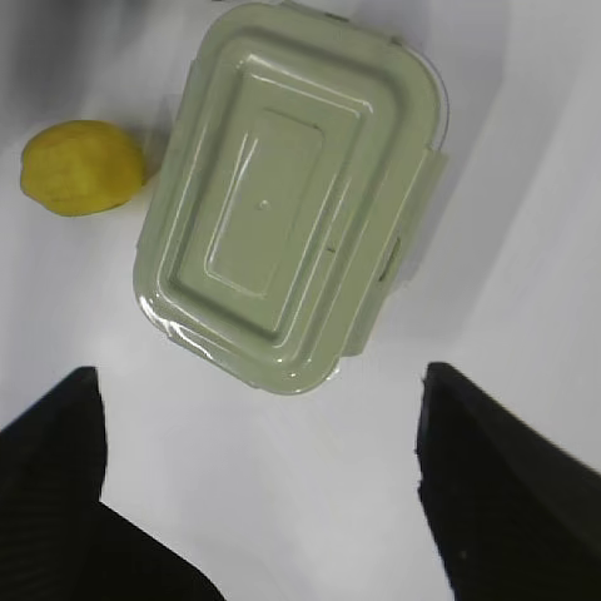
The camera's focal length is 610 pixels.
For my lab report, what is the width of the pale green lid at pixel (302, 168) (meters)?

About 0.107 meters across.

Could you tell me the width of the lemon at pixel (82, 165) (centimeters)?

6.0 centimeters or so.

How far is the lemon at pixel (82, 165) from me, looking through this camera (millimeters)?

299 millimeters.

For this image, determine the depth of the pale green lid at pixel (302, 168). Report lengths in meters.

About 0.232 meters.

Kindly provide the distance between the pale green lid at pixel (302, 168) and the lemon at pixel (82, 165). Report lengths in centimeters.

Looks like 12.3 centimeters.

